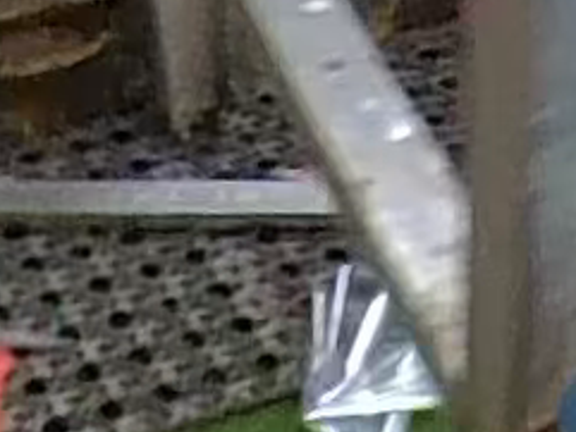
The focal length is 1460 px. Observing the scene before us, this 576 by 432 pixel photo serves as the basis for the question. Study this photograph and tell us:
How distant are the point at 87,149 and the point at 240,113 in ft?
0.392

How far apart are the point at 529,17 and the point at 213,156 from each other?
2.434 ft

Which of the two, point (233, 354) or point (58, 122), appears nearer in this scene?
point (233, 354)

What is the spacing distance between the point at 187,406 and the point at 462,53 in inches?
18.77

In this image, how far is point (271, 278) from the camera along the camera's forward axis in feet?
3.295

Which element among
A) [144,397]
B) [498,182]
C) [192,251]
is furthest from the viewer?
[192,251]

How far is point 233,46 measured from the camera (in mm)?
1070

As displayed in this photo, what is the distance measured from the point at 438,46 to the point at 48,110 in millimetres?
358

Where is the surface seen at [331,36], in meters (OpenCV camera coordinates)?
(0.021, -0.087, 0.718)

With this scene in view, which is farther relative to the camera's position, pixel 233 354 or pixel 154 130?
pixel 154 130

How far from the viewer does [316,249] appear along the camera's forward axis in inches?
40.16

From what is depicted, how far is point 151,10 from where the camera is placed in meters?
1.091

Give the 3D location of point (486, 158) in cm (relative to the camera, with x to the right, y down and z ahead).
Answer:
(5.5, -1.6, 41.7)

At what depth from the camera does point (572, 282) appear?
45.9cm

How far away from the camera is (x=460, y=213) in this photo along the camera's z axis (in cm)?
62.3

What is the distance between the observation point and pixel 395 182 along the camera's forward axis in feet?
2.094

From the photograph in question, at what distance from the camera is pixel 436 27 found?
1273mm

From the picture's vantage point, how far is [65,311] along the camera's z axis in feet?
3.167

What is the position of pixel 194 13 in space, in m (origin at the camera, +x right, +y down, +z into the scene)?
(-0.066, -0.145, 1.044)

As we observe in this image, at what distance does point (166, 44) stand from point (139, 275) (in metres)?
0.181

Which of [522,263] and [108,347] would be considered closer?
[522,263]

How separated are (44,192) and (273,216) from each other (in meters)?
0.164

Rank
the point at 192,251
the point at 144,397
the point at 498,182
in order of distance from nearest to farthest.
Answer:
the point at 498,182 → the point at 144,397 → the point at 192,251
